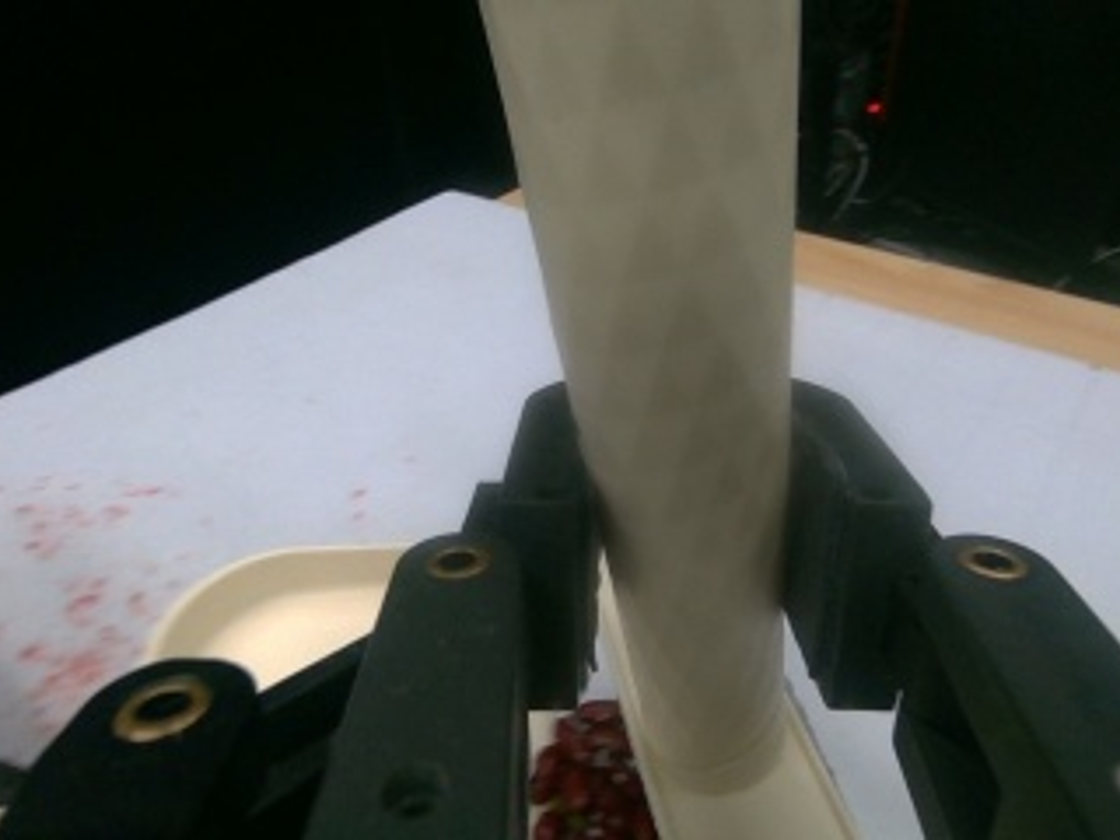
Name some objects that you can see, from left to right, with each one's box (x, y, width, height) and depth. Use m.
- cream plastic tray: [147, 546, 711, 294]; 0.225 m
- dark red bean: [528, 746, 36, 59]; 0.190 m
- dark red bean: [553, 718, 39, 45]; 0.198 m
- dark red bean: [560, 766, 32, 46]; 0.185 m
- dark red bean: [578, 700, 45, 24]; 0.203 m
- dark red bean: [592, 777, 38, 35]; 0.182 m

